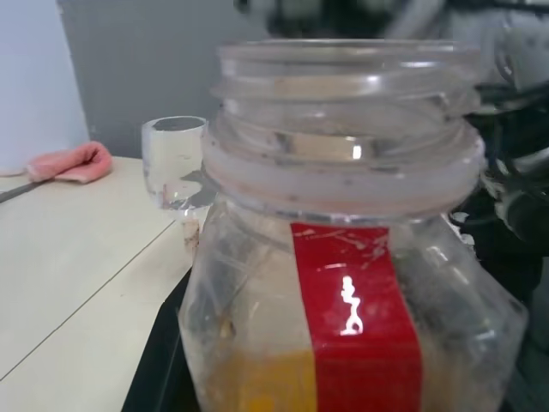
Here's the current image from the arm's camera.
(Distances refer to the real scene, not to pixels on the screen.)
<question>Kindly provide the distance between the spot at pixel (322, 357) and the spot at pixel (97, 139).</question>
<answer>Roughly 954 mm</answer>
<question>Kindly provide the distance between the spot at pixel (153, 243) and the spot at pixel (78, 317).</question>
<answer>Roughly 137 mm</answer>
<question>Kindly provide the distance between the spot at pixel (64, 170) and the spot at pixel (41, 313).</question>
<answer>Roughly 402 mm</answer>
<question>What's the depth to the spot at pixel (59, 165)?</question>
<answer>Roughly 646 mm</answer>
